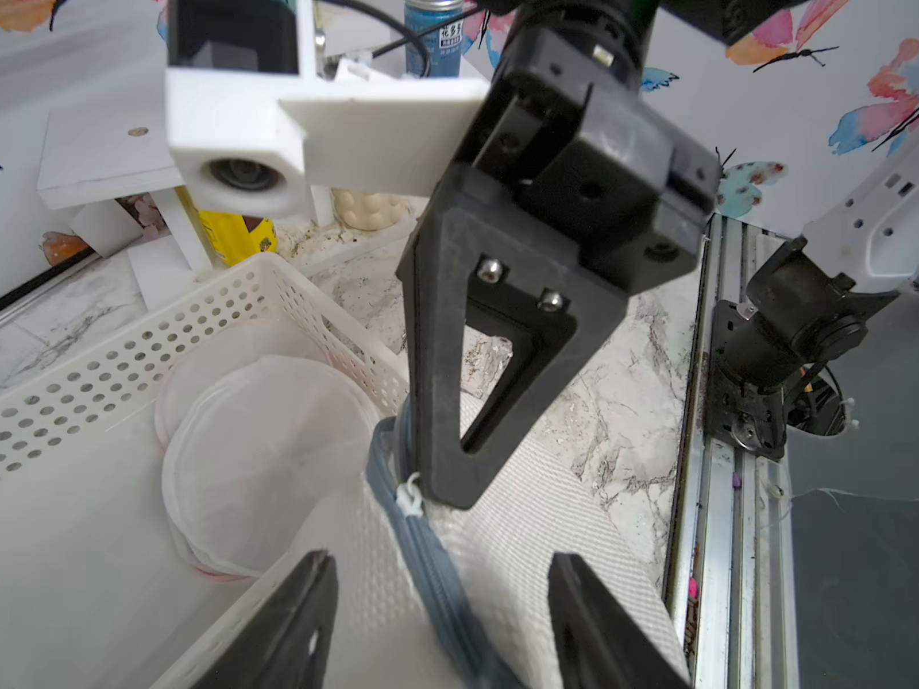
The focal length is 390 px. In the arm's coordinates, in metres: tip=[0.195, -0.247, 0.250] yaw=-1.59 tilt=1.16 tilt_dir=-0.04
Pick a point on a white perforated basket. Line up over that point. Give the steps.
White perforated basket: at (62, 388)
Where the gripper would land: (427, 651)
Error right in the picture: about -0.300 m
Error up in the picture: about 0.158 m
Picture right, in the arm's axes = (cos(yaw), sin(yaw)) = (cos(-1.59), sin(-1.59)) = (-0.019, -1.000)
Picture up, in the arm's axes = (-sin(yaw), cos(yaw)) = (1.000, -0.019)
Move = error right * picture right + error up * picture up = -0.300 * (-0.019, -1.000) + 0.158 * (1.000, -0.019) = (0.164, 0.297) m
New position = tip + move = (0.195, -0.247) + (0.164, 0.297) = (0.359, 0.050) m
Length of the move = sqrt(0.164^2 + 0.297^2) = 0.339 m
Lined up before moving (within 0.02 m)? 0.339 >= 0.02, so no
